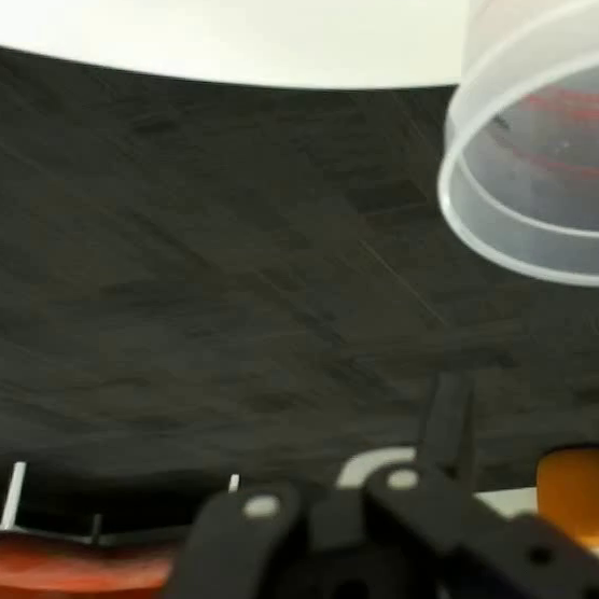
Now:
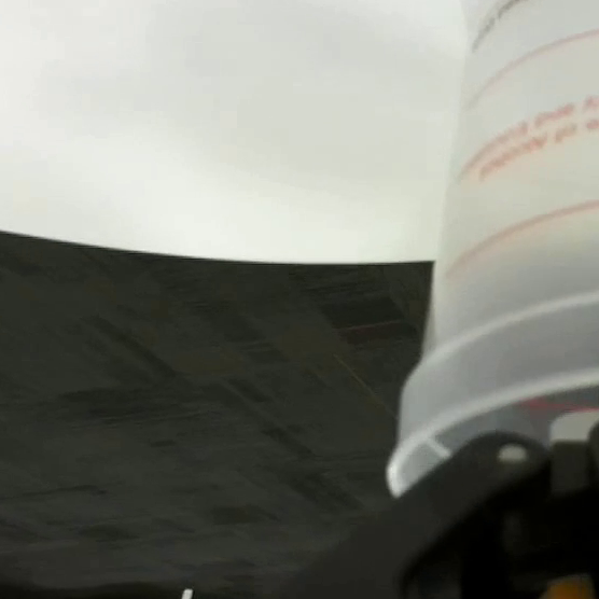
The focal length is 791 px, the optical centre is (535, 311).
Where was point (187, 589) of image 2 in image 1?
[235, 475]
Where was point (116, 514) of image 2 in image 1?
[162, 404]
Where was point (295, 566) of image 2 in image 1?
[334, 449]
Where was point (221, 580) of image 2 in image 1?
[266, 465]
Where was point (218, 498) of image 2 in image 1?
[257, 386]
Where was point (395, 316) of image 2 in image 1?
[417, 198]
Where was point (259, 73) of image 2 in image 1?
out of view
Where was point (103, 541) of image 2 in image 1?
[152, 430]
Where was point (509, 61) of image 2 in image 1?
out of view
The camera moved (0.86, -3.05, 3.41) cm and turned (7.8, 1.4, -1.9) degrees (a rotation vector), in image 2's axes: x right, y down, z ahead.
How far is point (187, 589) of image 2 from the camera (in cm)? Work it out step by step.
Match in image 1: (235, 475)
Lens distortion: small
Corrected for the turn = (235, 475) rotated by (-7.8, -1.4, 1.9) degrees = (193, 583)
Shift in x = 193 - 187 = 6 px, too small to triangulate
Estimated depth: about 421.1 cm
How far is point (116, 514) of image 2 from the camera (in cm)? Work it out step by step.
Match in image 1: (162, 404)
Lens distortion: small
Corrected for the turn = (162, 404) rotated by (-7.8, -1.4, 1.9) degrees = (124, 504)
Shift in y = 504 - 514 = -10 px
Pixels from centre = 504 - 311 = 193 px
Depth = (focal length * move down - pixels from centre * move ahead) / shift = (791 * (-3.05) - 193 * 3.41) / (-10) = (-2412.55 - 658.13) / (-10) = -3070.68 / (-10) = 307.1 cm
